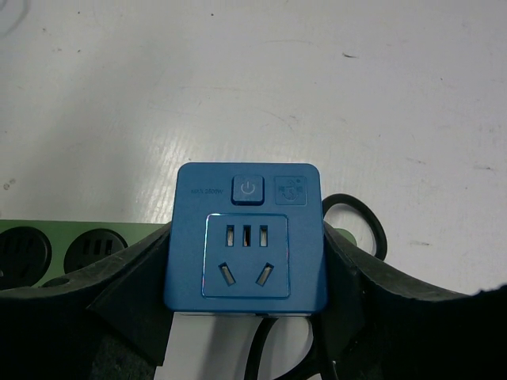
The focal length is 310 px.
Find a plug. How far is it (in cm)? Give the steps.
Pixel: (247, 239)
Endpoints: (170, 238), (322, 239)
Size in the image = sqrt((322 - 170)^2 + (239 - 238)^2) = 152 px
True size: about 5.6 cm
Depth = focal length * true size / size in the image = 310 * 5.6 / 152 = 11.4 cm
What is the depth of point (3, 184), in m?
0.206
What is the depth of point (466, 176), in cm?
22.2
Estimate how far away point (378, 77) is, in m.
0.240
